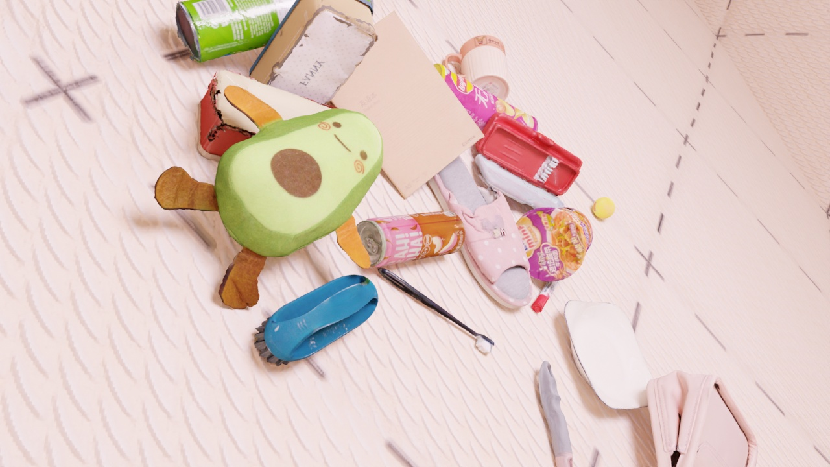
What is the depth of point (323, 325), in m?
0.558
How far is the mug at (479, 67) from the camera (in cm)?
105.3
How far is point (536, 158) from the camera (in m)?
0.916
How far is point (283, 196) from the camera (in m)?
0.553
